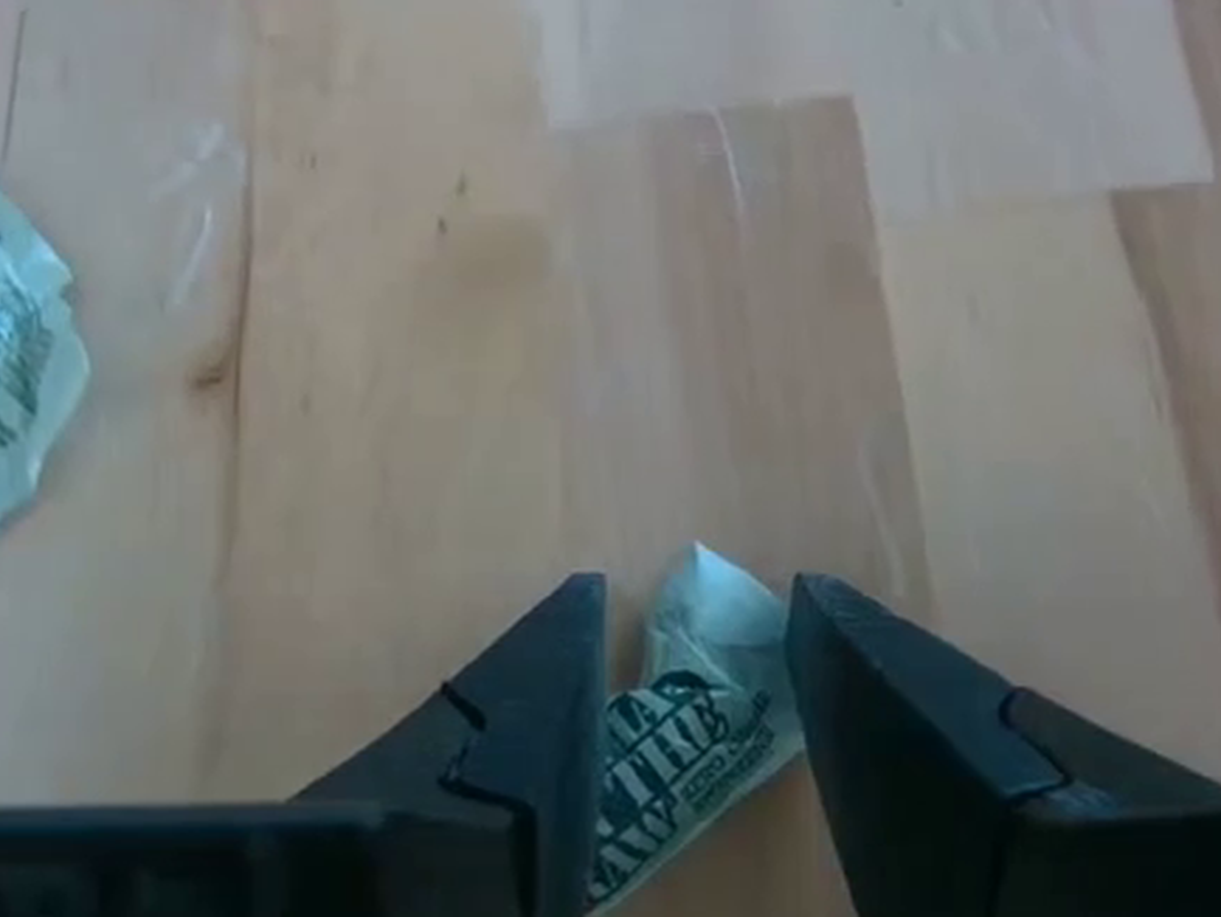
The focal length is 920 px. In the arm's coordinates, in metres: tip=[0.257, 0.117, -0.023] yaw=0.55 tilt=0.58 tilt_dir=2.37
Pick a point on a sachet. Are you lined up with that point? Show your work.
Sachet: at (704, 586)
Spot straight below the gripper: (721, 623)
Gap right in the image ≈ -0.002 m
Gap up in the image ≈ 0.003 m
Image right, in the arm's axes = (cos(yaw), sin(yaw)) = (cos(0.55), sin(0.55)) = (0.853, 0.523)
Image up, in the arm's axes = (-sin(yaw), cos(yaw)) = (-0.523, 0.853)
Move = gap right × image right + gap up × image up = -0.002 × (0.853, 0.523) + 0.003 × (-0.523, 0.853) = (-0.003, 0.002) m
Target = tip + move = (0.257, 0.117) + (-0.003, 0.002) = (0.254, 0.119) m
Length of the move = √((-0.003)² + 0.002²) = 0.004 m
Lined up (within 0.02 m)? 0.004 < 0.02, so yes
